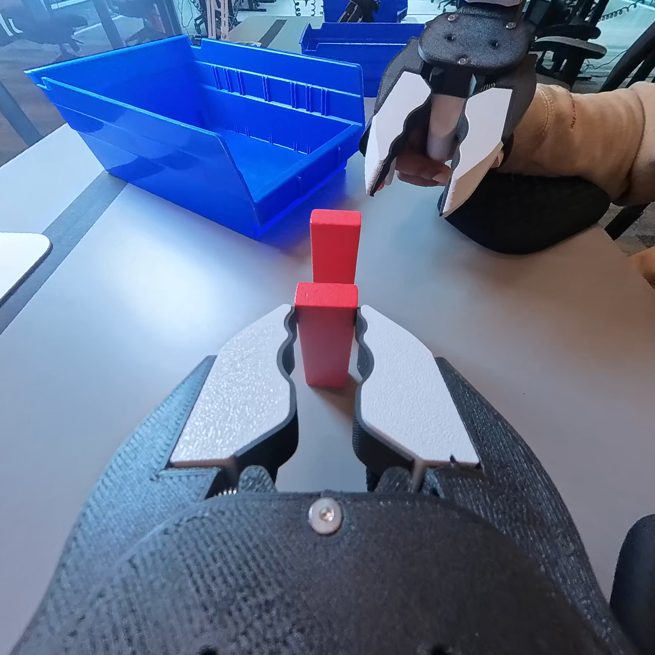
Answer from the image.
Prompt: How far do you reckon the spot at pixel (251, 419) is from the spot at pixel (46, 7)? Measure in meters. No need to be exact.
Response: 4.32 m

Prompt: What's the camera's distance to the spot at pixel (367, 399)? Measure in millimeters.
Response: 78 mm

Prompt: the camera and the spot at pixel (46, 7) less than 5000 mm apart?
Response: Yes

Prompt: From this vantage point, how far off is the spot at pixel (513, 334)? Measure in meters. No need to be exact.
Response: 0.22 m

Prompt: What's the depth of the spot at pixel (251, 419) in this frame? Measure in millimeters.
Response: 72 mm

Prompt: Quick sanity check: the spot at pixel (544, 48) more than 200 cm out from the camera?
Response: No

